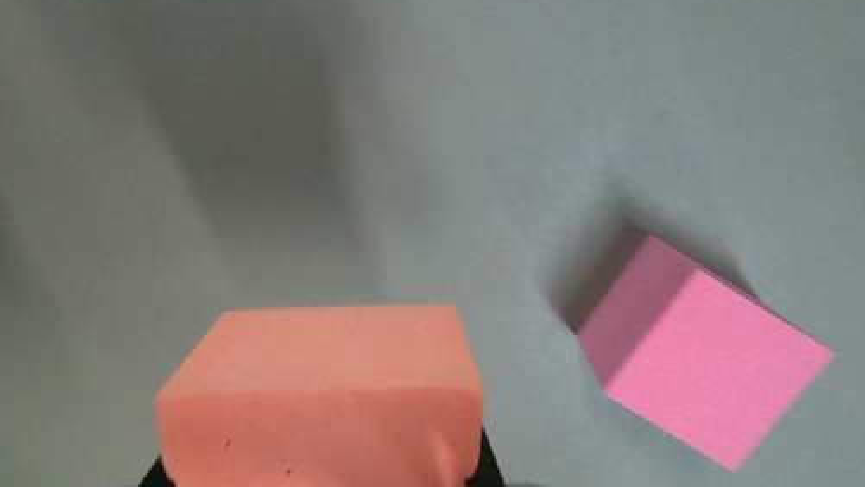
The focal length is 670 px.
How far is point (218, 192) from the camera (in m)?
0.317
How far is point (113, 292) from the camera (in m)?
0.332
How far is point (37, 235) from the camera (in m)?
0.330
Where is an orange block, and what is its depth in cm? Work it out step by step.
Location: (322, 429)
Endpoints: (163, 458), (477, 458)
Apparent size = 477 − 163 = 314 px
Real size ≈ 5.9 cm
Distance = focal length × real size ÷ apparent size = 670 × 5.9 ÷ 314 = 12.6 cm
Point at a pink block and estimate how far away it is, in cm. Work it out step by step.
Location: (681, 347)
Endpoints: (654, 421), (741, 292)
Apparent size = √((741 − 654)² + (421 − 292)²) = 156 px
Real size ≈ 5.9 cm
Distance = focal length × real size ÷ apparent size = 670 × 5.9 ÷ 156 = 25.3 cm
